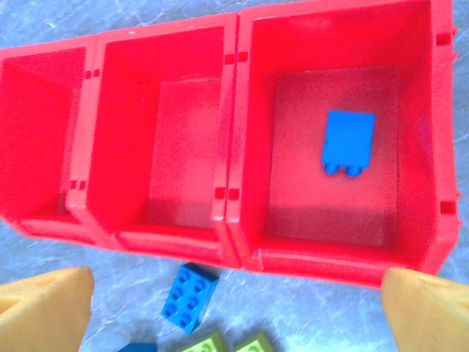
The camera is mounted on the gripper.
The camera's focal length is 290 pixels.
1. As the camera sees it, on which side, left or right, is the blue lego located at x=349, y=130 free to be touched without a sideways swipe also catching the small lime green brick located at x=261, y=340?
right
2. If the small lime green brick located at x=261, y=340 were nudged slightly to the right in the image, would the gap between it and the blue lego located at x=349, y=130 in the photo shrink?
yes
